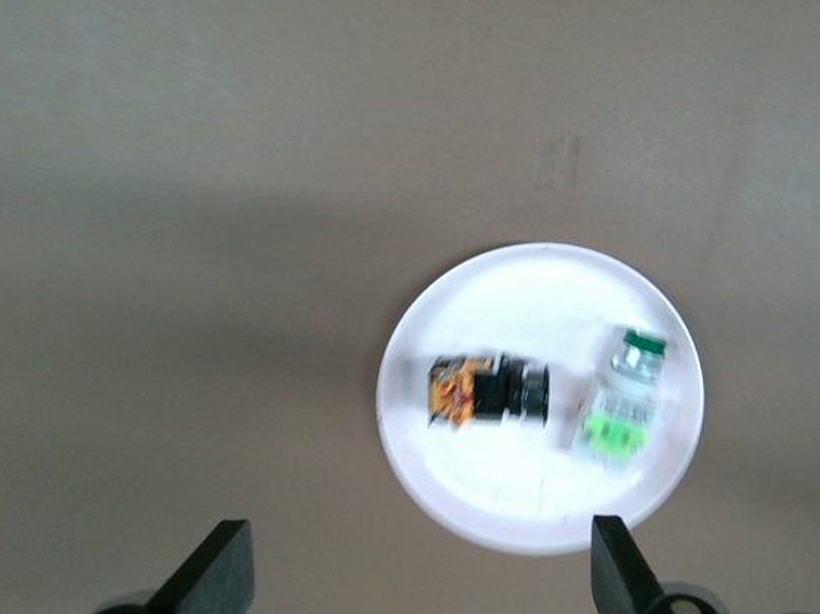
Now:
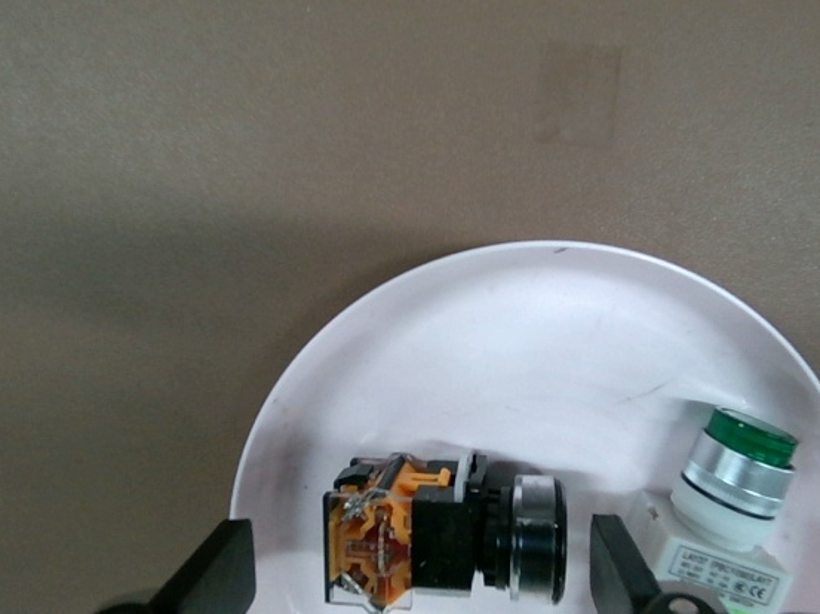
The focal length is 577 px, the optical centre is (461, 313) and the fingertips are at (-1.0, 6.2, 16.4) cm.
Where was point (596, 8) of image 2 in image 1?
[568, 116]
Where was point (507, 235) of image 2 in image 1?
[519, 238]
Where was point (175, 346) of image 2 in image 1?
[343, 297]
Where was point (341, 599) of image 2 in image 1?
[438, 422]
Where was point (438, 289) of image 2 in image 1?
[482, 268]
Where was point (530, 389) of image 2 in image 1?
[531, 318]
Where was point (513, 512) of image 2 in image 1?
[523, 380]
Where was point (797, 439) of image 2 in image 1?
[667, 343]
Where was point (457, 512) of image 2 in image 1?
[495, 380]
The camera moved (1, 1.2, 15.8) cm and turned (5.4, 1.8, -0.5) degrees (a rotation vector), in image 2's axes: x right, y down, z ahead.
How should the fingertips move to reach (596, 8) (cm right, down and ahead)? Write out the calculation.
In image 1: (568, 116)
Lens distortion: small
Without the rotation = (568, 116) rotated by (-5.4, -1.8, 0.5) degrees = (548, 177)
Parallax in y = 177 - 8 = 169 px
Pixels from centre = 177 - 313 = -136 px
Depth = (focal length · move down - pixels from centre · move ahead) / parallax = (577 · 1.2 - (-136) · 15.8) / 169 = (692.4 - (-2148.8)) / 169 = 2841.2 / 169 = 16.8 cm
Right of the camera = (x - centre x) · depth / focal length = (596 - 461) · 16.8 / 577 = 3.9 cm
Down from the camera = (y - centre y) · depth / focal length = (8 - 313) · 16.8 / 577 = -8.9 cm
Offset = (right, down, depth) - fingertips = (3.9, -8.9, 16.8) - (-1.0, 6.2, 16.4) = (4.9, -15.1, 0.4) cm
Between the fingers? no
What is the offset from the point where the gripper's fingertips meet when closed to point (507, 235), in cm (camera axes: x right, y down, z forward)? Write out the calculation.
In image 1: (519, 238)
Lens distortion: small
Without the rotation = (519, 238) rotated by (-5.4, -1.8, 0.5) degrees = (501, 293)
Parallax in y = 293 - 235 = 58 px
Pixels from centre = 293 - 313 = -20 px
Depth = (focal length · move down - pixels from centre · move ahead) / parallax = (577 · 1.2 - (-20) · 15.8) / 58 = (692.4 - (-316)) / 58 = 1008.4 / 58 = 17.4 cm
Right of the camera = (x - centre x) · depth / focal length = (507 - 461) · 17.4 / 577 = 1.4 cm
Down from the camera = (y - centre y) · depth / focal length = (235 - 313) · 17.4 / 577 = -2.4 cm
Offset = (right, down, depth) - fingertips = (1.4, -2.4, 17.4) - (-1.0, 6.2, 16.4) = (2.4, -8.6, 1.0) cm
Between the fingers? no
